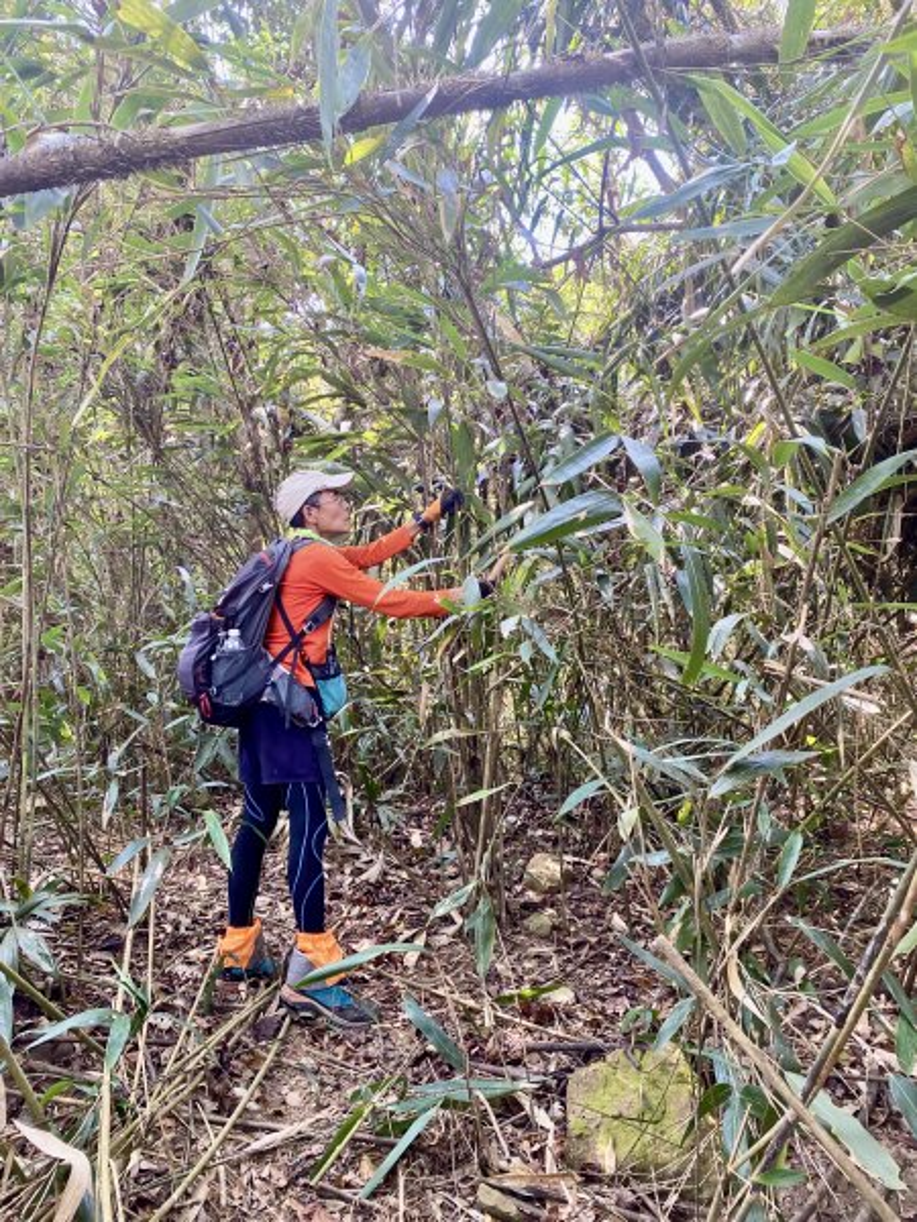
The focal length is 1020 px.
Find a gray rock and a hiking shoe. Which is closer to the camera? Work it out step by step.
Gray rock: at (634, 1115), depth: about 235.7 cm
Hiking shoe: at (329, 1007), depth: about 289.7 cm
Comparison: 235.7 < 289.7
Closer: gray rock
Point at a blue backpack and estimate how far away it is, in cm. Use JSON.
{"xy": [239, 640], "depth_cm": 304.6}
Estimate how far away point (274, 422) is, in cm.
384.2
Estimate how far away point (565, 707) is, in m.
3.25
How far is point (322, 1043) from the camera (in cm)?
283.8
